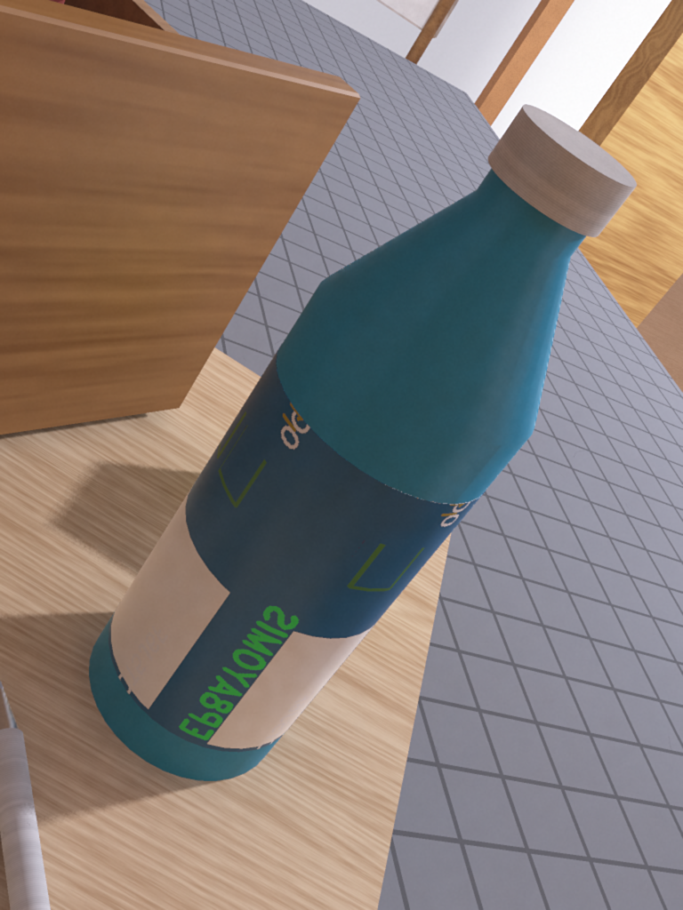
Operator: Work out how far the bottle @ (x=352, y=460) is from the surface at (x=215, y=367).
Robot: Approximately 25.0 centimeters.
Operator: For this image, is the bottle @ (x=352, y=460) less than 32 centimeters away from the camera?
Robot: Yes
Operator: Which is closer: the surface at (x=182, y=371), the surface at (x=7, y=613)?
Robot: That would be the surface at (x=7, y=613).
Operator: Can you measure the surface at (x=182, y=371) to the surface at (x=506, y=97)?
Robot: Around 175.9 centimeters, point to point.
